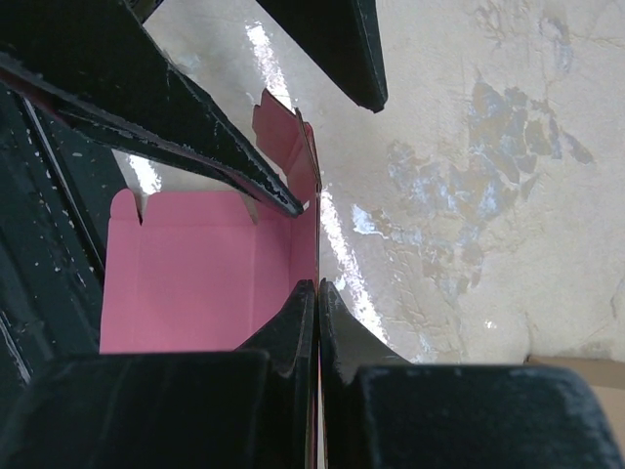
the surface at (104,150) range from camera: 0.254 m
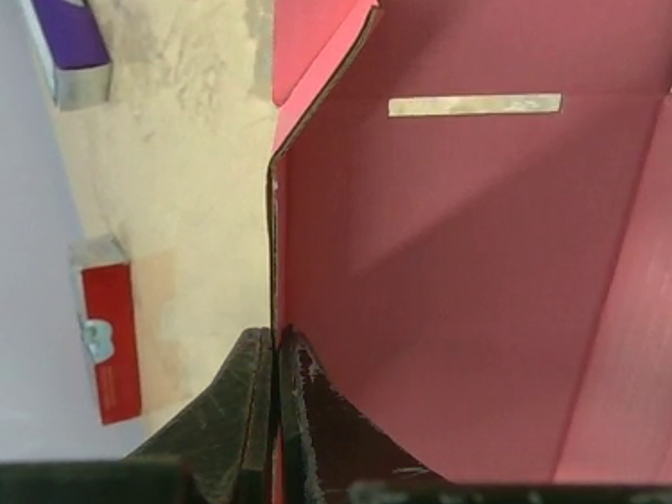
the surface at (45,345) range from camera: 0.717 m
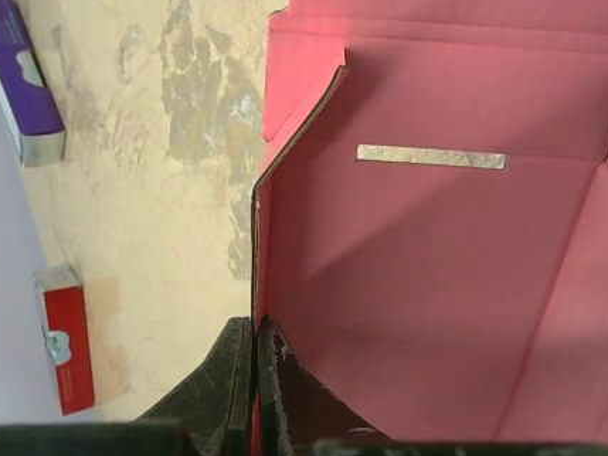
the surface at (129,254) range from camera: 0.431 m
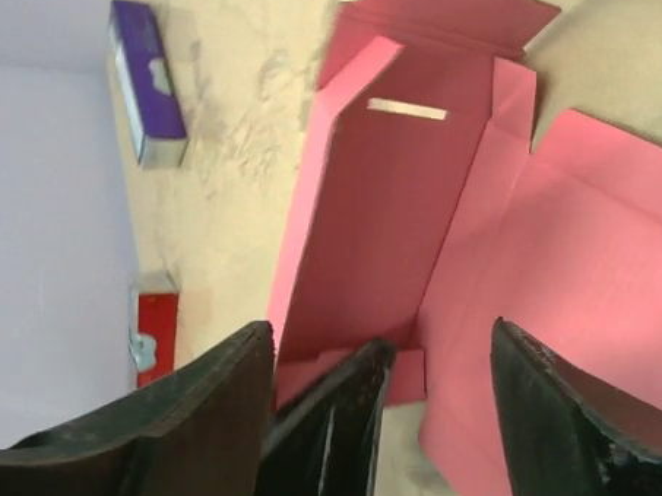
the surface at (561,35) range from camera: 0.198 m
